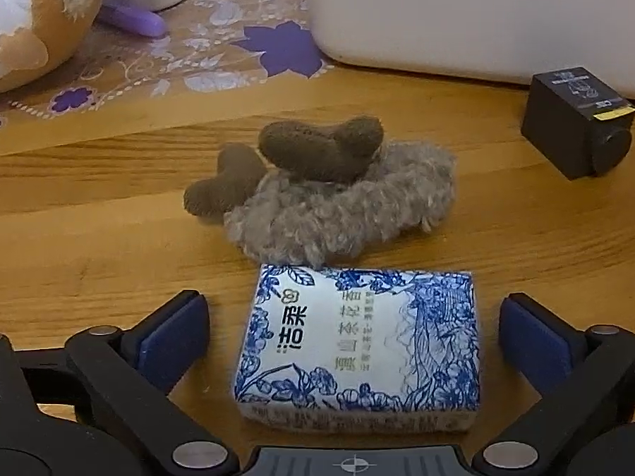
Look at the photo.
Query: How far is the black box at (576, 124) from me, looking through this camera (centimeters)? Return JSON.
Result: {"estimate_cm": 20.4}
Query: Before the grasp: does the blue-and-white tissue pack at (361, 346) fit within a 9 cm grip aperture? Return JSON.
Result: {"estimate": true}
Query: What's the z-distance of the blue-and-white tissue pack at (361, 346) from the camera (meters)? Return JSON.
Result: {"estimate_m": 0.129}
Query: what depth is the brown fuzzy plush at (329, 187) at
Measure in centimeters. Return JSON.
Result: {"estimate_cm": 17.5}
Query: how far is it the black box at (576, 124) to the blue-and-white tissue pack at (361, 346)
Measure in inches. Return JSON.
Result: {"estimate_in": 5.3}
